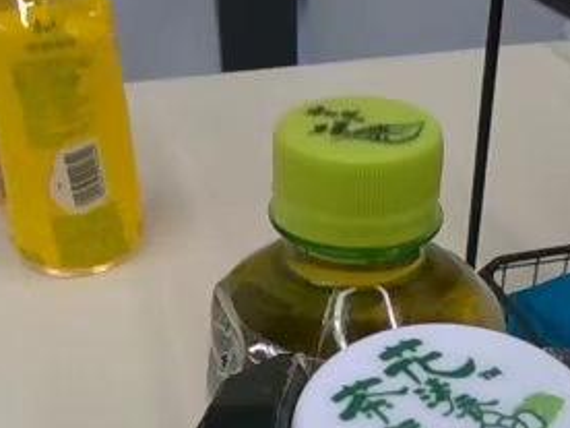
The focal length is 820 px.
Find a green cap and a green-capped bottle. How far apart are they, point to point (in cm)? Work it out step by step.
Green cap: pixel (356, 185), depth ≈ 13.0 cm
Green-capped bottle: pixel (350, 271), depth ≈ 14.1 cm
Difference across the image ≈ 1.3 cm
Depth difference = 14.1 - 13.0 = 1.1 cm
Straight-line distance = sqrt(difference across the image^2 + depth difference^2) = sqrt(1.3^2 + 1.1^2) = 1.7 cm
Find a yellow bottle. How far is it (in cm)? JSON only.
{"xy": [34, 23], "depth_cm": 30.2}
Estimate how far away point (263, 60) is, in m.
0.714
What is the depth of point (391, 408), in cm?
7.9
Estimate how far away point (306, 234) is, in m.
0.136
